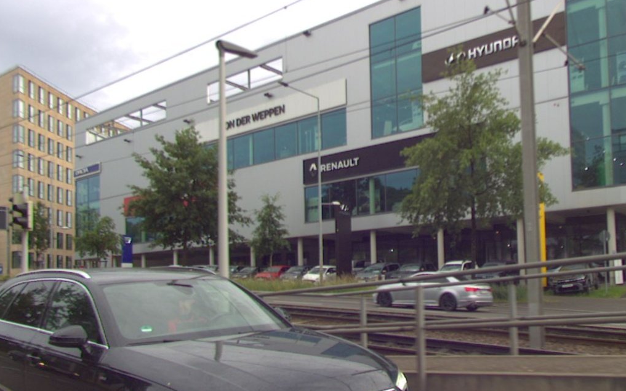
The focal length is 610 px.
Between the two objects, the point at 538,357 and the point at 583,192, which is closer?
the point at 538,357

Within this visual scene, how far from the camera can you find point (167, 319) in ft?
17.0

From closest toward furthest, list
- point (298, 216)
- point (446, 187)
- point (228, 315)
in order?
1. point (228, 315)
2. point (446, 187)
3. point (298, 216)

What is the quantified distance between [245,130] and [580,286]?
34929 millimetres

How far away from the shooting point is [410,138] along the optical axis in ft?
144

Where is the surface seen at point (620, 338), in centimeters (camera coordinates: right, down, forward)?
(630, 282, 1187)

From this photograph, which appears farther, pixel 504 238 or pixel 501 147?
pixel 504 238

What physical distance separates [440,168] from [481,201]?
233 cm

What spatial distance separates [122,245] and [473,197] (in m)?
38.0

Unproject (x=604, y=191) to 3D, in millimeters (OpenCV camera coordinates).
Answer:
(16671, -283, 33897)

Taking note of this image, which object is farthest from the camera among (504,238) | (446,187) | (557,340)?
(504,238)

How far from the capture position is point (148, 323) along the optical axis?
5864 mm

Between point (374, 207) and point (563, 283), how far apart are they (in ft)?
96.9

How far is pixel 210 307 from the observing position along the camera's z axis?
5544mm

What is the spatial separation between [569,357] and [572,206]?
28419mm

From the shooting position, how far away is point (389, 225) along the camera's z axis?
146 feet

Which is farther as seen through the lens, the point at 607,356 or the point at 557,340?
the point at 557,340

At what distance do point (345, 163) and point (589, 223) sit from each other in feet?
61.6

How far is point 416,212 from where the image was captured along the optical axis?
95.1 ft

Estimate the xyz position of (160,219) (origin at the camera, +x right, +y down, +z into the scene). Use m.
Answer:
(-10.53, 1.66, 43.96)

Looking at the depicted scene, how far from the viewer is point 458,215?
96.1 ft

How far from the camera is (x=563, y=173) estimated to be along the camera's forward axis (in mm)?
35742

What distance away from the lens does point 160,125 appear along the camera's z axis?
6693 cm
